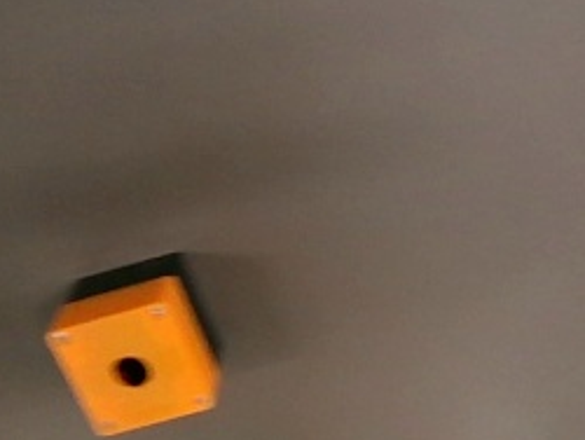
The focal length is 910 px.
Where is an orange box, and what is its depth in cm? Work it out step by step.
Position in the image: (132, 340)
Edge pixels: (112, 272), (152, 421)
Size in the image = √((152 − 112)² + (421 − 272)²) = 154 px
Actual size ≈ 9.6 cm
Depth = focal length × actual size / size in the image = 910 × 9.6 / 154 = 56.7 cm
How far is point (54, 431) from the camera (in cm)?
62.5
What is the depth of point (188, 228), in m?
0.564
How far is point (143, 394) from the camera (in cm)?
54.0
